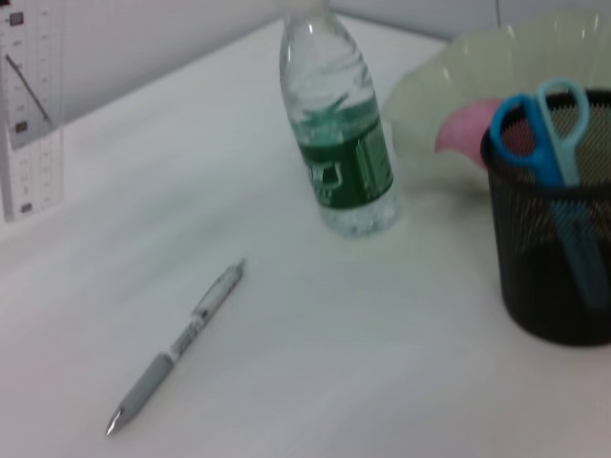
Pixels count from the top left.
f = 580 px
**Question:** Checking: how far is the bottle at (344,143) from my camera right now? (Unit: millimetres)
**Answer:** ~375 mm

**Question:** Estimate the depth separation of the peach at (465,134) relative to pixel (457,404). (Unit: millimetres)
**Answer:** ~95 mm

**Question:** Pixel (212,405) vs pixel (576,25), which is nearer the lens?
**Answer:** pixel (212,405)

